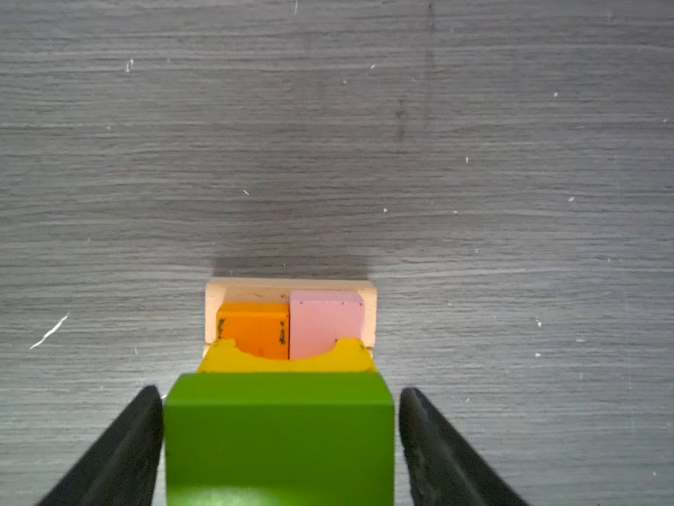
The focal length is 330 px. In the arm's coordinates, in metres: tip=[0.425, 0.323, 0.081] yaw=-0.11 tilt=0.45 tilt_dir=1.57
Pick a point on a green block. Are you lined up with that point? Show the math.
Green block: at (278, 433)
Spot straight below the gripper: (287, 402)
Offset right in the picture: about -0.002 m
Offset up in the picture: about 0.000 m
Picture right, in the arm's axes = (cos(yaw), sin(yaw)) = (cos(-0.11), sin(-0.11)) = (0.994, -0.110)
Picture up, in the arm's axes = (-sin(yaw), cos(yaw)) = (0.110, 0.994)
Move = offset right * picture right + offset up * picture up = -0.002 * (0.994, -0.110) + 0.000 * (0.110, 0.994) = (-0.002, 0.000) m
New position = tip + move = (0.425, 0.323) + (-0.002, 0.000) = (0.423, 0.323) m
Length of the move = sqrt((-0.002)^2 + 0.000^2) = 0.002 m
Lined up (within 0.02 m)? 0.002 < 0.02, so yes
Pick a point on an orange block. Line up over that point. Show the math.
Orange block: at (253, 329)
Spot straight below the gripper: (287, 402)
Offset right in the picture: about -0.015 m
Offset up in the picture: about 0.008 m
Picture right, in the arm's axes = (cos(yaw), sin(yaw)) = (cos(-0.11), sin(-0.11)) = (0.994, -0.110)
Picture up, in the arm's axes = (-sin(yaw), cos(yaw)) = (0.110, 0.994)
Move = offset right * picture right + offset up * picture up = -0.015 * (0.994, -0.110) + 0.008 * (0.110, 0.994) = (-0.014, 0.010) m
New position = tip + move = (0.425, 0.323) + (-0.014, 0.010) = (0.411, 0.333) m
Length of the move = sqrt((-0.014)^2 + 0.010^2) = 0.017 m
Already lined up (within 0.02 m)? 0.017 < 0.02, so yes
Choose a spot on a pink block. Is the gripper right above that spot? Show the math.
Pink block: at (327, 320)
Spot straight below the gripper: (287, 402)
Offset right in the picture: about 0.014 m
Offset up in the picture: about 0.012 m
Picture right, in the arm's axes = (cos(yaw), sin(yaw)) = (cos(-0.11), sin(-0.11)) = (0.994, -0.110)
Picture up, in the arm's axes = (-sin(yaw), cos(yaw)) = (0.110, 0.994)
Move = offset right * picture right + offset up * picture up = 0.014 * (0.994, -0.110) + 0.012 * (0.110, 0.994) = (0.015, 0.010) m
New position = tip + move = (0.425, 0.323) + (0.015, 0.010) = (0.440, 0.333) m
Length of the move = sqrt(0.015^2 + 0.010^2) = 0.018 m
Lined up (within 0.02 m)? 0.018 < 0.02, so yes
